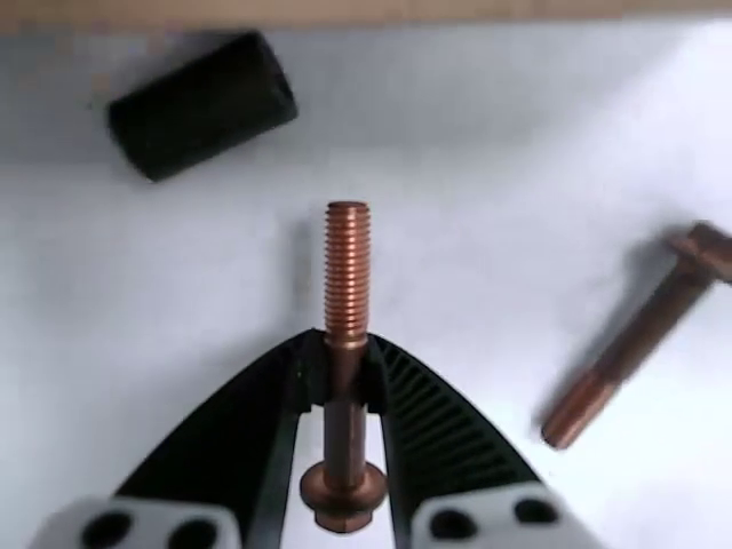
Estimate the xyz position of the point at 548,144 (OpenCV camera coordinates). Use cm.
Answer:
(4.6, -3.3, 13.0)

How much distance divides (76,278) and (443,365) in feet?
0.342

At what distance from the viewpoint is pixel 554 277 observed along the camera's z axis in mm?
143

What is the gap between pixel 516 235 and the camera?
0.138 meters

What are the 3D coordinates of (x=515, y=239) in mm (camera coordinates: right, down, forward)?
(40, -10, 139)

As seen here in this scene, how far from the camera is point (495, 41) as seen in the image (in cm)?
12.0

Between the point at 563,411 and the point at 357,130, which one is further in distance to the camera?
the point at 563,411

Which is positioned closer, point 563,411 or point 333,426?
point 333,426

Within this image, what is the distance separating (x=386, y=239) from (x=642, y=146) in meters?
0.069

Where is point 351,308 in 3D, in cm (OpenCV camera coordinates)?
(-0.3, 0.8, 12.1)

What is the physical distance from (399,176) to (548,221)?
42mm

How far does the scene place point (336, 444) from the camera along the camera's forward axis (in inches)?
5.03

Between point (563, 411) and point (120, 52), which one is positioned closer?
point (120, 52)

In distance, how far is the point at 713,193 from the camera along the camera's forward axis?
0.136 metres

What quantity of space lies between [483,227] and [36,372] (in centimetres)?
13.3

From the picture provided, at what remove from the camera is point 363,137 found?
128 mm

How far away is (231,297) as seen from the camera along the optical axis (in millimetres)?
142

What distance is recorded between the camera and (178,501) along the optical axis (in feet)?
0.256

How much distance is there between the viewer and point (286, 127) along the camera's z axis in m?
0.126

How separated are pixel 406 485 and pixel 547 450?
0.098 meters

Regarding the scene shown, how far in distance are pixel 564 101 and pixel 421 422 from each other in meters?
0.084
